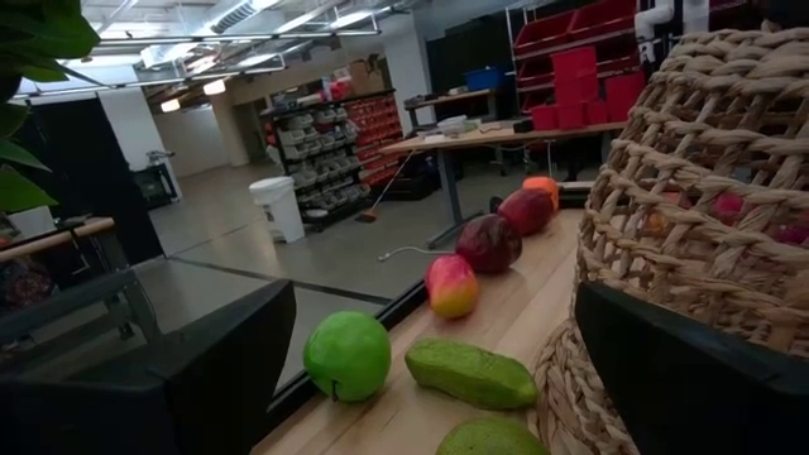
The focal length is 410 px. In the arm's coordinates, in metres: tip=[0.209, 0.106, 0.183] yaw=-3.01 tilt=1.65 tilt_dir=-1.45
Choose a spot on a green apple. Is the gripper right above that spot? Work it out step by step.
Green apple: pixel (346, 351)
Where the gripper would land: below the picture
Offset right in the picture ≈ -0.092 m
Offset up in the picture ≈ 0.221 m
Picture right, in the arm's axes = (cos(yaw), sin(yaw)) = (cos(-3.01), sin(-3.01)) = (-0.991, -0.131)
Picture up, in the arm's axes = (-sin(yaw), cos(yaw)) = (0.131, -0.991)
Move = offset right × picture right + offset up × picture up = -0.092 × (-0.991, -0.131) + 0.221 × (0.131, -0.991) = (0.120, -0.207) m
Target = tip + move = (0.209, 0.106) + (0.120, -0.207) = (0.329, -0.101) m
Distance to move = √(0.120² + (-0.207)²) = 0.239 m
Lined up (within 0.02 m)? 0.239 ≥ 0.02, so no
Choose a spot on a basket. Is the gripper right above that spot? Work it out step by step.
Basket: pixel (712, 144)
Where the gripper would land: below the picture
Offset right in the picture ≈ 0.133 m
Offset up in the picture ≈ 0.089 m
Picture right, in the arm's axes = (cos(yaw), sin(yaw)) = (cos(-3.01), sin(-3.01)) = (-0.991, -0.131)
Picture up, in the arm's axes = (-sin(yaw), cos(yaw)) = (0.131, -0.991)
Move = offset right × picture right + offset up × picture up = 0.133 × (-0.991, -0.131) + 0.089 × (0.131, -0.991) = (-0.120, -0.106) m
Target = tip + move = (0.209, 0.106) + (-0.120, -0.106) = (0.089, 0.000) m
Distance to move = √((-0.120)² + (-0.106)²) = 0.160 m
Lined up (within 0.02 m)? 0.160 ≥ 0.02, so no
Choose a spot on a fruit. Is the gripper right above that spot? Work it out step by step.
Fruit: pixel (484, 378)
Where the gripper would land: below the picture
Offset right in the picture ≈ 0.023 m
Offset up in the picture ≈ 0.190 m
Picture right, in the arm's axes = (cos(yaw), sin(yaw)) = (cos(-3.01), sin(-3.01)) = (-0.991, -0.131)
Picture up, in the arm's axes = (-sin(yaw), cos(yaw)) = (0.131, -0.991)
Move = offset right × picture right + offset up × picture up = 0.023 × (-0.991, -0.131) + 0.190 × (0.131, -0.991) = (0.002, -0.191) m
Target = tip + move = (0.209, 0.106) + (0.002, -0.191) = (0.211, -0.085) m
Distance to move = √(0.002² + (-0.191)²) = 0.191 m
Lined up (within 0.02 m)? 0.191 ≥ 0.02, so no
